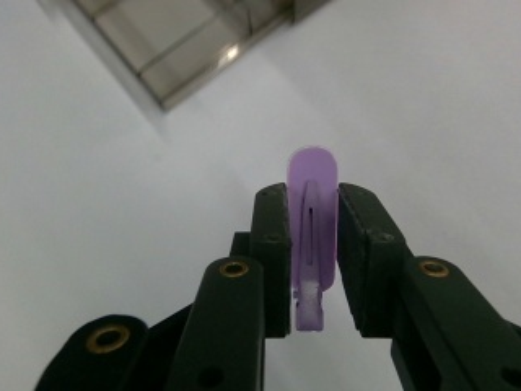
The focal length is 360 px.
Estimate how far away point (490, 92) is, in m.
0.189
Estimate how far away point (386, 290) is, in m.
0.075
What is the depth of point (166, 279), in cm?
16.5
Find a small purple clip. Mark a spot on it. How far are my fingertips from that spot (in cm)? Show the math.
Where the fingertips would meet: pixel (312, 215), depth ≈ 11.2 cm
Small purple clip: pixel (311, 170), depth ≈ 9.5 cm
Ahead = object depth - fingertip depth = 9.5 - 11.2 = -1.7 cm
Right of the fingertips ≈ -0.1 cm
Down from the fingertips ≈ -1.3 cm
Total distance = sqrt(ahead^2 + right^2 + down^2) = sqrt((-1.7)^2 + (-0.1)^2 + (-1.3)^2) = 2.1 cm
